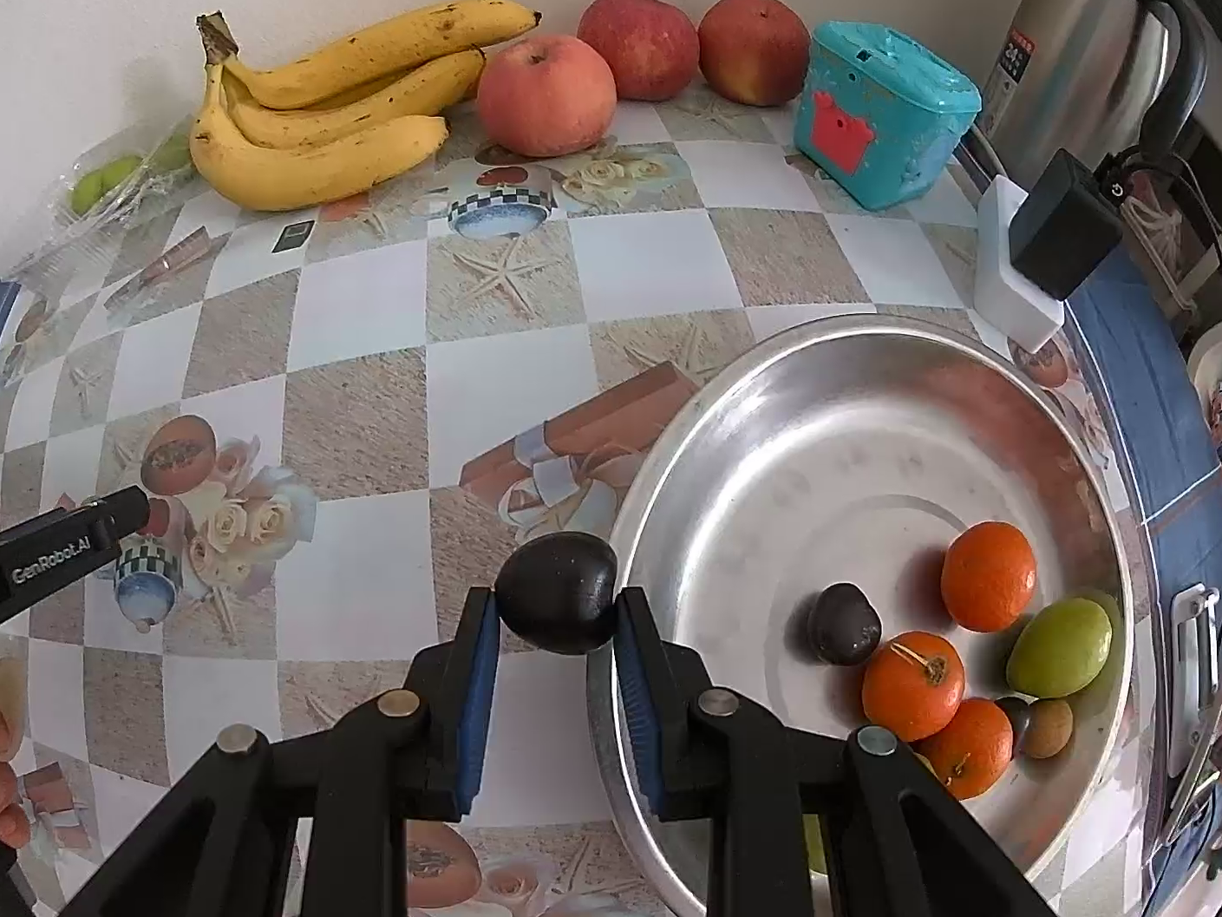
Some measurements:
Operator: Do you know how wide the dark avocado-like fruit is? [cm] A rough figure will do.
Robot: 3cm, roughly.
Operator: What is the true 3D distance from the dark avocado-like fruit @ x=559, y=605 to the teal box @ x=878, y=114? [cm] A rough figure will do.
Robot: It comes to 26cm.
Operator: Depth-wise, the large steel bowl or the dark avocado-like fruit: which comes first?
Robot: The dark avocado-like fruit is nearer the lens.
